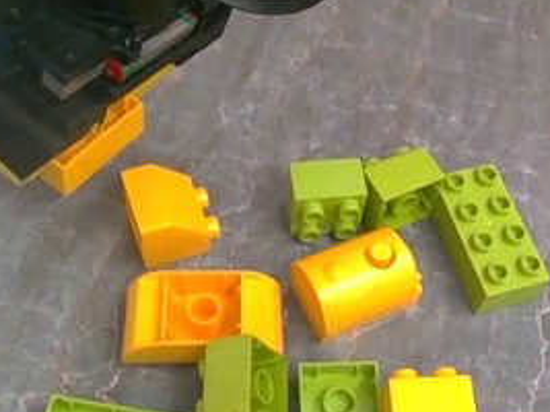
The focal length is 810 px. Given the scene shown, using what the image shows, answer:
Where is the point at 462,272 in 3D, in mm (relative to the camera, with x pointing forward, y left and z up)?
(352, -83, -30)

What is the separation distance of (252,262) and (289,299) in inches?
0.96

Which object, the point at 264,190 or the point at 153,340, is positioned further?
the point at 264,190

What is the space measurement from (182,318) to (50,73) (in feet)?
0.373

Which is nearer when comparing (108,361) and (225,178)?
(108,361)

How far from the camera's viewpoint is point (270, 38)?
1.419ft

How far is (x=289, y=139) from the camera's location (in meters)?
0.396

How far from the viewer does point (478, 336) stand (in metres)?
0.343

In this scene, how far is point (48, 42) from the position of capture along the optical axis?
10.15 inches

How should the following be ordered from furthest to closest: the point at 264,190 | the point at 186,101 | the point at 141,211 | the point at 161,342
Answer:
1. the point at 186,101
2. the point at 264,190
3. the point at 141,211
4. the point at 161,342

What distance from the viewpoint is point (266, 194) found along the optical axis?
378 mm

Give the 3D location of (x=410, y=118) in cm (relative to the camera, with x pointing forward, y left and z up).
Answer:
(40.7, -6.9, 4.4)

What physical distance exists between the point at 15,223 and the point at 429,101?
0.207 metres

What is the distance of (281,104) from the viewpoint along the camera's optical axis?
0.408 m

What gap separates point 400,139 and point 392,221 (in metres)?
0.053

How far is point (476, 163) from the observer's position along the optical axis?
0.395 meters

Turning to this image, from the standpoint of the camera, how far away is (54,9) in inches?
10.32

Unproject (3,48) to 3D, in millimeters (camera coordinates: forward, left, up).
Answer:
(259, 82, 48)

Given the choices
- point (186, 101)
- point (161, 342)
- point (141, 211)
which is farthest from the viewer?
point (186, 101)

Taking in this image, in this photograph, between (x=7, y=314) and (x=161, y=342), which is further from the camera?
(x=7, y=314)

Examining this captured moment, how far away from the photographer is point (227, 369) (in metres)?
0.297

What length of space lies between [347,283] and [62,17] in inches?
5.64

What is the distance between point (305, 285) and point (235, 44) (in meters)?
0.158
